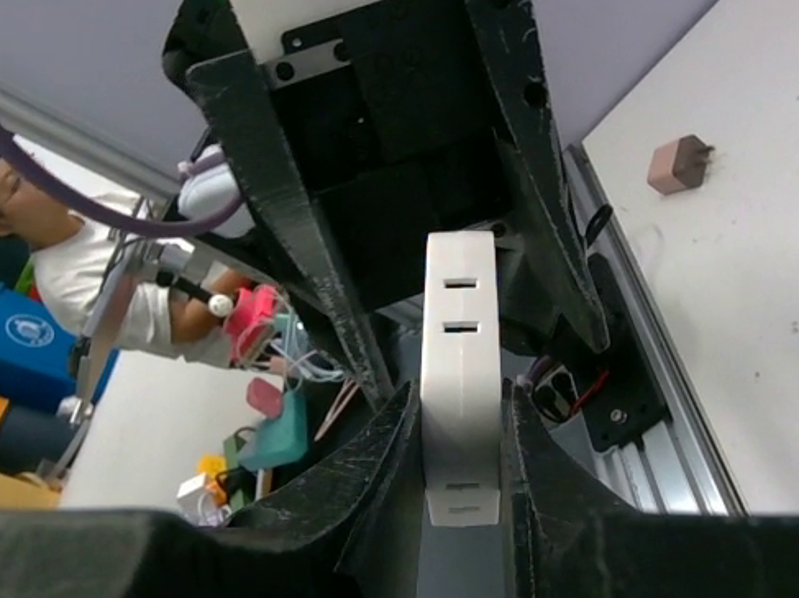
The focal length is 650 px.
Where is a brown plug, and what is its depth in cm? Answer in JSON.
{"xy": [680, 161], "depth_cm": 56.4}
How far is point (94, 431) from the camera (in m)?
2.451
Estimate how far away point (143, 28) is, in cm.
59.7
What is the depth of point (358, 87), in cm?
20.5
